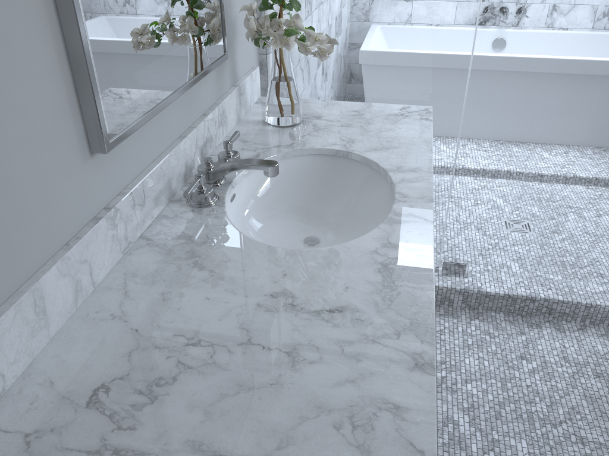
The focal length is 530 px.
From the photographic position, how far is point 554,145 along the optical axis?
14.9ft

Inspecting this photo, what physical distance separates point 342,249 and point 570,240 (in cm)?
328

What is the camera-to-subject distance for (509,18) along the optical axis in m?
5.16

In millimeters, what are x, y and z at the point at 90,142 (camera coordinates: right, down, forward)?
(-386, -155, 949)

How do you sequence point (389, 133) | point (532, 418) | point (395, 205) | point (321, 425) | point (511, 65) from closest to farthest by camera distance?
point (321, 425)
point (395, 205)
point (389, 133)
point (532, 418)
point (511, 65)

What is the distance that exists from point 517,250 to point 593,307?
67.2 inches

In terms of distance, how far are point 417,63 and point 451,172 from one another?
1116mm

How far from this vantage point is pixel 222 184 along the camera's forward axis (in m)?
1.33

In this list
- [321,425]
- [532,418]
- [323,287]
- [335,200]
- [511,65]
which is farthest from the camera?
[511,65]

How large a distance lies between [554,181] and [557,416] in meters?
2.90

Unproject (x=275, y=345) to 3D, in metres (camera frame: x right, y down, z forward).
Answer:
(-0.05, 0.19, 0.85)

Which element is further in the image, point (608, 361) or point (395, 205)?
point (608, 361)

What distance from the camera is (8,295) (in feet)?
2.58

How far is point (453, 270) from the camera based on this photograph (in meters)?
2.28

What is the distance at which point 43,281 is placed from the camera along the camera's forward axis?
0.83 m

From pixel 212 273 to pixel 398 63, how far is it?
14.3 ft

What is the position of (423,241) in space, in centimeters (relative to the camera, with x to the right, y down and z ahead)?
(25, 3, 111)

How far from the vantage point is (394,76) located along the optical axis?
16.3 ft

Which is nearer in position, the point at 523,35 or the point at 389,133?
the point at 389,133

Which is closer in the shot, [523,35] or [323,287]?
[323,287]

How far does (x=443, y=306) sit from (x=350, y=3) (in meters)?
4.48

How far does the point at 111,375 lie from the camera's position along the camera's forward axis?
0.80 m

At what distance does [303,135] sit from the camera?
161cm
